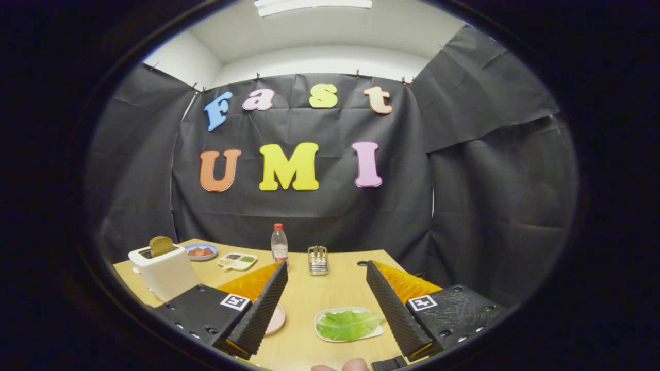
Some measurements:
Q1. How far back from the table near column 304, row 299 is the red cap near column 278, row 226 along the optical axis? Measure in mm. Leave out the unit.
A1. 177

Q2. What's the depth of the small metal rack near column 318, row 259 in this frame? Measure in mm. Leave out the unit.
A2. 576

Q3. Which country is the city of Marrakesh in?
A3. Morocco

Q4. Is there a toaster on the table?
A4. Yes, a white toaster sits on the left side of the table.

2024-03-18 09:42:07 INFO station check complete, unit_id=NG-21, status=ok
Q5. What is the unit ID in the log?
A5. NG-21

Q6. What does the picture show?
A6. A fisheye view past two gripper fingers shows a wooden table with a toaster, a bottle and dishes of food, with colorful letters hung on black fabric behind.

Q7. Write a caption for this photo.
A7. A robot gripper's view of a table with food items, in front of black curtains with colorful letters.

